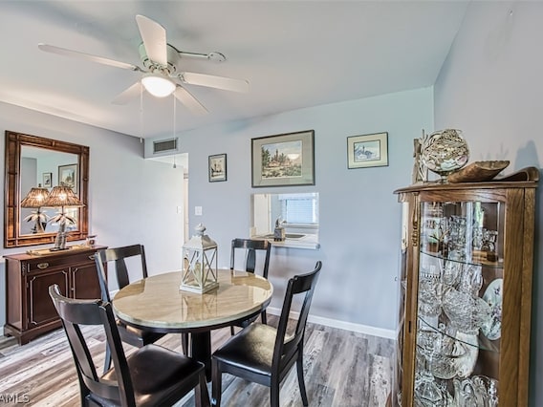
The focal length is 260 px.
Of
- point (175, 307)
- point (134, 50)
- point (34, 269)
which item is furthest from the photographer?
point (34, 269)

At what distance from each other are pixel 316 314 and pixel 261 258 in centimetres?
92

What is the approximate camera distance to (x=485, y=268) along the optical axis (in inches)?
41.8

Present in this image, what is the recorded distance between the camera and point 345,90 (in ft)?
8.50

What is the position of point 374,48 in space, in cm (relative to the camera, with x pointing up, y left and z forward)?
(110, -73, 189)

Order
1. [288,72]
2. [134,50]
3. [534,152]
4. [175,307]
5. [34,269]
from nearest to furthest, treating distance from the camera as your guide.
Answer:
[534,152] → [175,307] → [134,50] → [288,72] → [34,269]

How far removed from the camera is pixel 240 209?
3492mm

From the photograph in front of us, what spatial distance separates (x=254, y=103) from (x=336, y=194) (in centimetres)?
134

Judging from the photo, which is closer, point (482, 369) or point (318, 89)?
point (482, 369)

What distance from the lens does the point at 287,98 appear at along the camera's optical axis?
2.78 meters

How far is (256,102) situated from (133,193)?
8.41ft

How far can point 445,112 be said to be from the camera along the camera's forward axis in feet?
6.80

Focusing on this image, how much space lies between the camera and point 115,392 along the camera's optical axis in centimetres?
116

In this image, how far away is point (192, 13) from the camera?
1506 mm

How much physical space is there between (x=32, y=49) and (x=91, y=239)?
2.29m

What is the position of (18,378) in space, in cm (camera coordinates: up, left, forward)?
(-136, 196, 202)

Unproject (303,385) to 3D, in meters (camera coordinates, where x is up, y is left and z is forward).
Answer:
(-1.22, -0.21, 1.77)

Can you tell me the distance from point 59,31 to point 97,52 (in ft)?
0.82

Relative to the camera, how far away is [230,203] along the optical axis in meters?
3.56

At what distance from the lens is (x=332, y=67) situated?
2.14m

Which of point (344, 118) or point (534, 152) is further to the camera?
point (344, 118)

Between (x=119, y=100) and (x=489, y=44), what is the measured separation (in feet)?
7.58

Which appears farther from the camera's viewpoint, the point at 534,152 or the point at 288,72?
the point at 288,72
